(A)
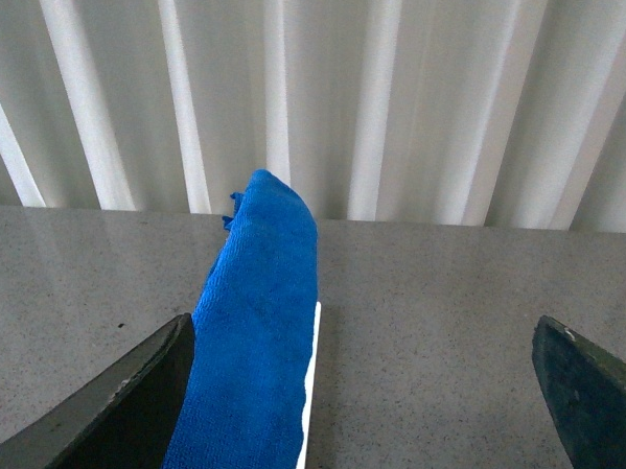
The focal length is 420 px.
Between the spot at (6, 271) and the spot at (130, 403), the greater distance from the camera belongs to the spot at (6, 271).
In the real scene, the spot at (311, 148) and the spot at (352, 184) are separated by nine centimetres, point to point.
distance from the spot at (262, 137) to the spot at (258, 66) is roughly eleven centimetres
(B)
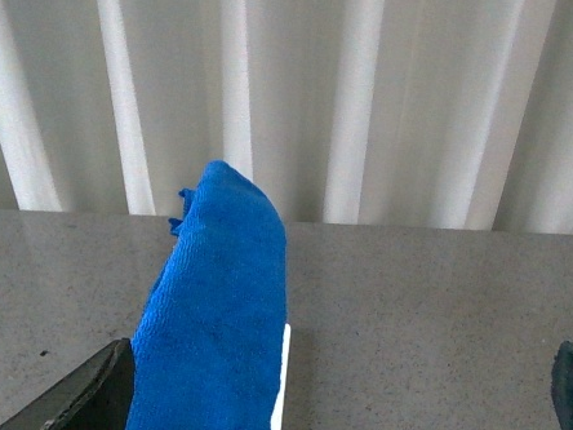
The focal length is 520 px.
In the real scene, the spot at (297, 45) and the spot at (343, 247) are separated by twenty-six centimetres, point to point.
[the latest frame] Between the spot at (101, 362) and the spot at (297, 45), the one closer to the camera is the spot at (101, 362).
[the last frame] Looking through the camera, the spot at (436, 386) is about forty-six centimetres away.
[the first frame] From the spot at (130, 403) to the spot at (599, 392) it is nine centimetres.
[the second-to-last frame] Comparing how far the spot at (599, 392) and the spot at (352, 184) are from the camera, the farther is the spot at (352, 184).
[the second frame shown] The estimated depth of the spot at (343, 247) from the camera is sixty-eight centimetres.
